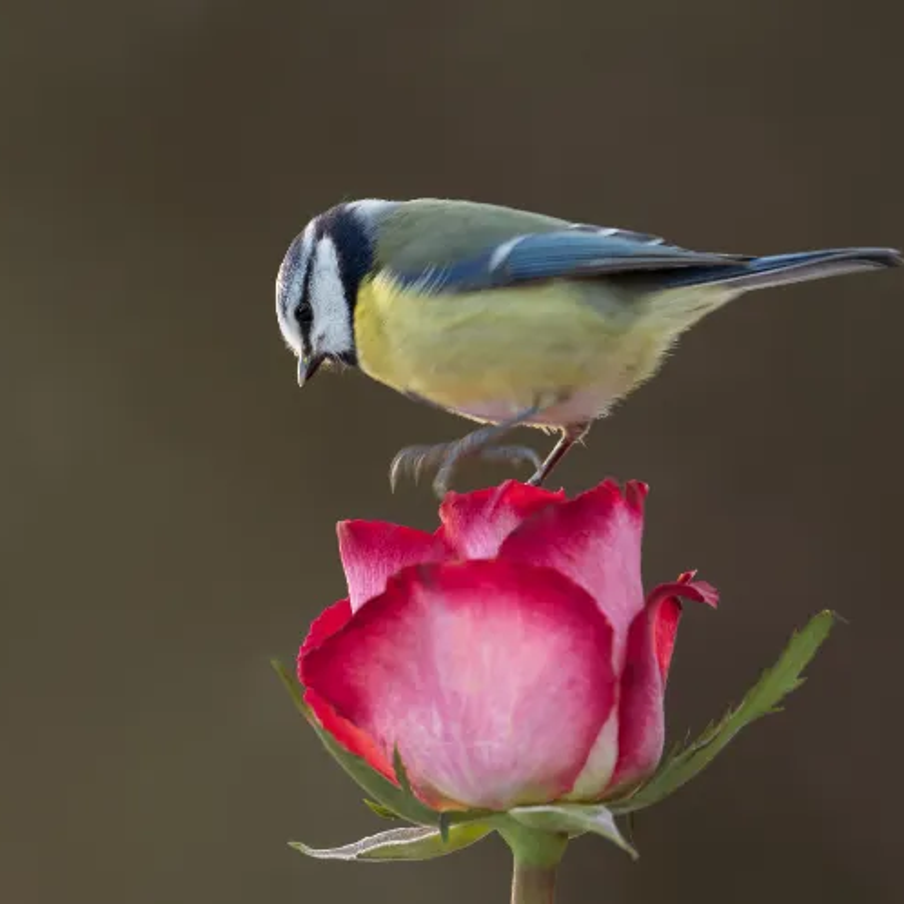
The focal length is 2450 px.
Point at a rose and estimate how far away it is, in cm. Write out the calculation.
Pixel: (501, 648)
Edges: (298, 678), (716, 601)
Apparent span = √((716 - 298)² + (678 - 601)²) = 425 px
True span ≈ 7.4 cm
Distance from the camera = focal length · true span / apparent span = 2450 · 7.4 / 425 = 42.7 cm
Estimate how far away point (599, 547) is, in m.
0.43
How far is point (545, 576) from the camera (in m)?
0.42
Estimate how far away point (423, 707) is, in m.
0.43
